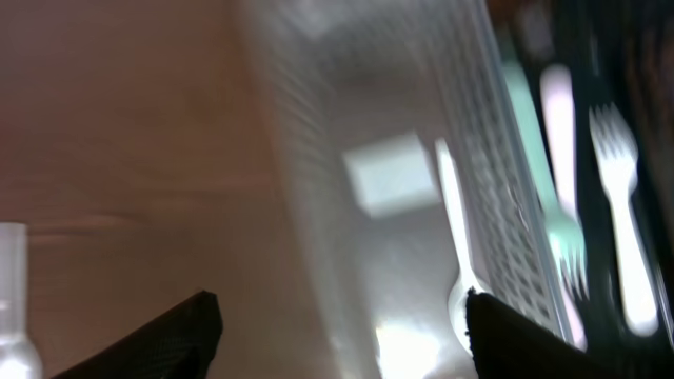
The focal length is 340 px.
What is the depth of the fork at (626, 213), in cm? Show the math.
Physical size ~ 17.4 cm
Opposite edges: (607, 106), (649, 335)
Size in pixels = sqrt((649 - 607)**2 + (335 - 106)**2) = 233 px
Depth = focal length * physical size / size in pixels = 340 * 17.4 / 233 = 25.4 cm
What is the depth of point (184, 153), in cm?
29.3
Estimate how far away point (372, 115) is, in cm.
27.6
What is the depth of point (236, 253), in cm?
29.1
